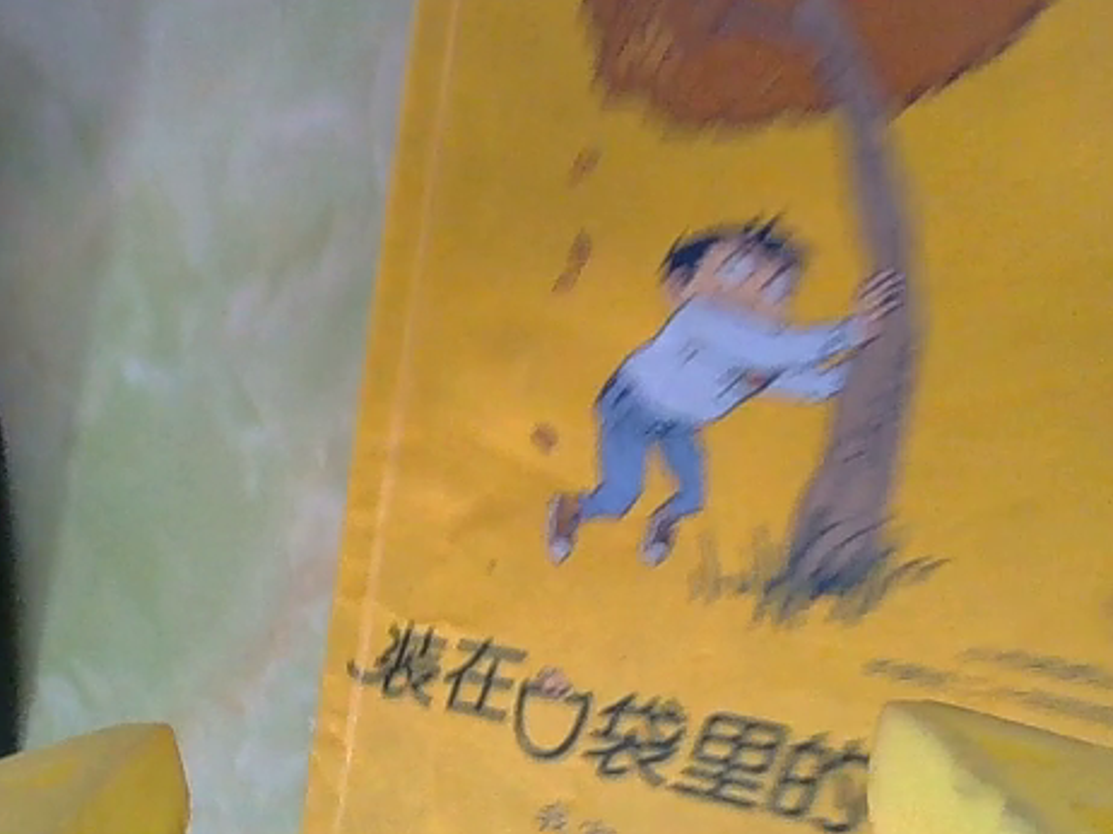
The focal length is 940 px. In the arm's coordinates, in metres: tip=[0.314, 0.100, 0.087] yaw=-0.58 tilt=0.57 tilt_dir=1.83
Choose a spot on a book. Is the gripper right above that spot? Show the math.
Book: at (764, 367)
Going straight down, the gripper lands at: (690, 593)
Offset right in the image ~ 0.012 m
Offset up in the image ~ 0.036 m
Image right, in the arm's axes = (cos(yaw), sin(yaw)) = (cos(-0.58), sin(-0.58)) = (0.836, -0.548)
Image up, in the arm's axes = (-sin(yaw), cos(yaw)) = (0.548, 0.836)
Move = offset right * image right + offset up * image up = 0.012 * (0.836, -0.548) + 0.036 * (0.548, 0.836) = (0.030, 0.024) m
New position = tip + move = (0.314, 0.100) + (0.030, 0.024) = (0.344, 0.124) m
Length of the move = sqrt(0.030**2 + 0.024**2) = 0.038 m
Lined up (within 0.02 m)? 0.038 >= 0.02, so no
